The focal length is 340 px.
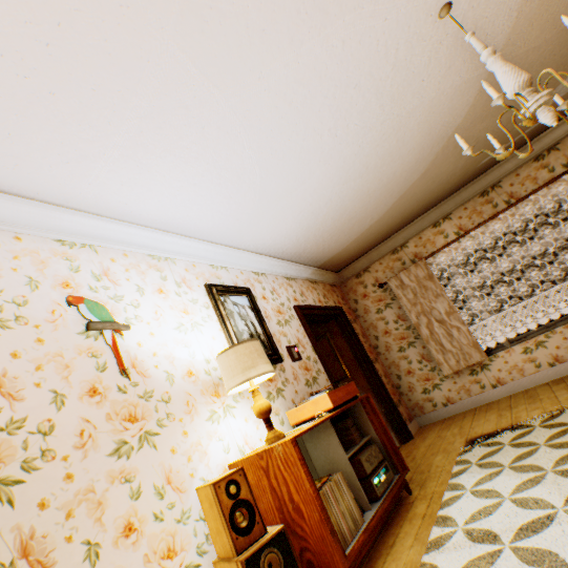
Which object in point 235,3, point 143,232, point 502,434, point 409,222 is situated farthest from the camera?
point 409,222

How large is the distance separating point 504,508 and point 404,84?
11.0 ft

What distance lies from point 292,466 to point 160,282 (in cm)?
193

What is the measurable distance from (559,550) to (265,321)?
114 inches

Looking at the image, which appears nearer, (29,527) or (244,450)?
(29,527)

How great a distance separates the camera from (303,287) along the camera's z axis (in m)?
5.53

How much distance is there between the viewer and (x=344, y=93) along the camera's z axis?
2892mm

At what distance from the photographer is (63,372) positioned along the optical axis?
1974 millimetres

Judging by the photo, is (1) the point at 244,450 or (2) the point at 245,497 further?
(1) the point at 244,450

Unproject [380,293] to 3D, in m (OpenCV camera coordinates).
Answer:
(1.82, 0.20, 6.50)

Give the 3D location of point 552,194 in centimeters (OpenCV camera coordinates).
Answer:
(397, -130, 528)

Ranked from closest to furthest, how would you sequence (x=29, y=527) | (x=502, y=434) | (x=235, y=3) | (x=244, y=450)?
(x=29, y=527) < (x=235, y=3) < (x=244, y=450) < (x=502, y=434)

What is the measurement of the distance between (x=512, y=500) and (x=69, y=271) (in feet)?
11.4

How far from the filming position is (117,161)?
2.43 meters

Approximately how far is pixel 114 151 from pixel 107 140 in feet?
0.34

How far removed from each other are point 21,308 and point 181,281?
1430mm

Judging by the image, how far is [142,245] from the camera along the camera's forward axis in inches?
121

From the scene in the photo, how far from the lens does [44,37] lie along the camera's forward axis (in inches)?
65.7

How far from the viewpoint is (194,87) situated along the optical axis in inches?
88.3

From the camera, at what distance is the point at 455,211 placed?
19.5 feet

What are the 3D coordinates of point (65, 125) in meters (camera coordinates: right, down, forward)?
(-1.35, -0.97, 2.06)

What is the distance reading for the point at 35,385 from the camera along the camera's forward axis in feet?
5.96

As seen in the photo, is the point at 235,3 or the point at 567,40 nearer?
the point at 235,3
